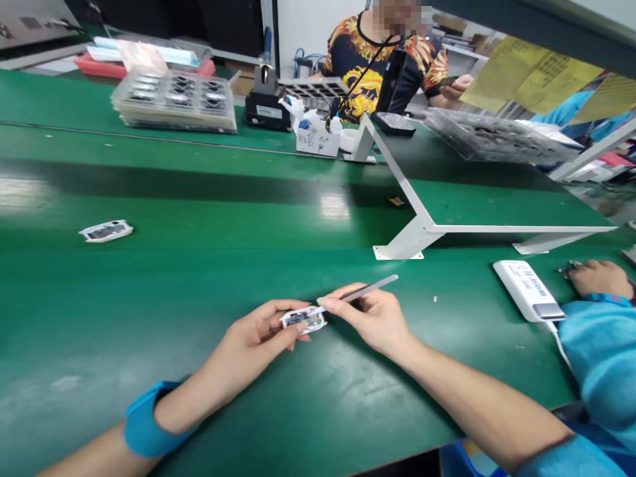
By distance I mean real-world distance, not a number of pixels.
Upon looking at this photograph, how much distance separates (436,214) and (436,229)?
1.13 inches

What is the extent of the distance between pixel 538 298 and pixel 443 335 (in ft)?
0.691

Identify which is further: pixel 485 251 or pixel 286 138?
pixel 286 138

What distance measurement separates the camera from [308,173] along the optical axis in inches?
21.81

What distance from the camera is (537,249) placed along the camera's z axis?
416 millimetres

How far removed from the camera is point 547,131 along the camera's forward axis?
598 mm

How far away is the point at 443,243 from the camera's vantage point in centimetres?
41.3

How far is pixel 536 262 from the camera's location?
412 millimetres

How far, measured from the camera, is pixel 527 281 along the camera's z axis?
33.4cm

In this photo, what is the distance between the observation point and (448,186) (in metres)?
0.324

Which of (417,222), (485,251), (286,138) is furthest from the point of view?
(286,138)

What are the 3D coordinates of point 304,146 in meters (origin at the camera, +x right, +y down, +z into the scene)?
(-0.035, -0.327, 0.578)

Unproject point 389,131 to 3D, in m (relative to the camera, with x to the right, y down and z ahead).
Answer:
(0.153, -0.305, 0.432)

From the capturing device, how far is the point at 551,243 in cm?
39.5

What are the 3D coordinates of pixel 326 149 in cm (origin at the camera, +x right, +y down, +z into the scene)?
(2.6, -32.4, 58.1)

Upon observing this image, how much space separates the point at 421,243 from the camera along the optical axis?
30.1 cm

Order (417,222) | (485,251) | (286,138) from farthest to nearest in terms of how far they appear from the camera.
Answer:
(286,138)
(485,251)
(417,222)

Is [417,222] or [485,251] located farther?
[485,251]

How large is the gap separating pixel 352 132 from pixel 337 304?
2.019 feet

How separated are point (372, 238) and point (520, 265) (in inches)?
12.01

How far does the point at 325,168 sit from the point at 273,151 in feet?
0.482

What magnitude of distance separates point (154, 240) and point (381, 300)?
359mm
